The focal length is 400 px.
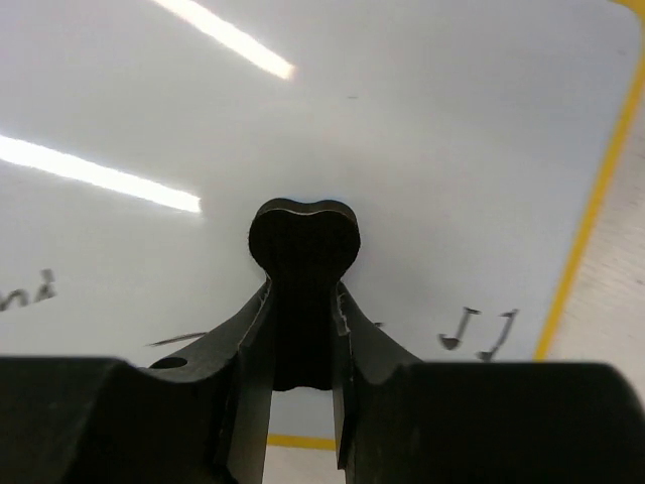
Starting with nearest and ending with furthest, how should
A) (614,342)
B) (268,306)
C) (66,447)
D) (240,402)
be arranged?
(66,447) → (240,402) → (268,306) → (614,342)

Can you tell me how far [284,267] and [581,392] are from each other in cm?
11.1

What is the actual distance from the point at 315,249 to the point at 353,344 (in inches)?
2.03

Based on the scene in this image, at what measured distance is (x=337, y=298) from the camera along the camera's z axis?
12.8cm

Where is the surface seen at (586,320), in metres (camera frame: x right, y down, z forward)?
(0.126, 0.035, 0.187)

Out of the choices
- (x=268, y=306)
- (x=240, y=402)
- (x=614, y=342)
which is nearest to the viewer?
(x=240, y=402)

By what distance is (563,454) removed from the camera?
0.030m

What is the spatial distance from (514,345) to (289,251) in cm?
12.2

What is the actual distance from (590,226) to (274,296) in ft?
0.497

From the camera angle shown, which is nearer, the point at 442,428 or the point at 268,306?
the point at 442,428

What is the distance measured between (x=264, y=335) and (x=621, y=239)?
0.577ft

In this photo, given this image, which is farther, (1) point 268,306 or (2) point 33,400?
(1) point 268,306

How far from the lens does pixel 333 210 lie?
0.440ft

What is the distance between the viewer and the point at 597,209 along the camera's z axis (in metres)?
0.183

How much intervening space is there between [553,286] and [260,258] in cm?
13.5

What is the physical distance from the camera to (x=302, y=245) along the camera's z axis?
0.136m

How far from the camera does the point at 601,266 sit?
0.185 metres

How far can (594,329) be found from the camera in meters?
0.186

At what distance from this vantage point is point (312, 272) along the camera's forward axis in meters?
0.138

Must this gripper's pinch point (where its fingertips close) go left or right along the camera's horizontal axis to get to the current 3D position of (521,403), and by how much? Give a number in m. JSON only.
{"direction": "right", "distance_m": 0.023}

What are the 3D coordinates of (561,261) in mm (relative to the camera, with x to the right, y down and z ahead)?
(108, 6, 177)

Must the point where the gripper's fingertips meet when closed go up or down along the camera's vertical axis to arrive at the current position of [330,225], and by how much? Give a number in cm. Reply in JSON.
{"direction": "up", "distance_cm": 2.4}

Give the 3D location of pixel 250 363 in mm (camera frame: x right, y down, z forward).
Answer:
(-16, 25, 85)

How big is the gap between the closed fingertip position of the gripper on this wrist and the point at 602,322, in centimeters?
14.5

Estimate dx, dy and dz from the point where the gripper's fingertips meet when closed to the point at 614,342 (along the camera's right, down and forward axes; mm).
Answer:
(144, 28, 35)

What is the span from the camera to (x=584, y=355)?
0.616ft
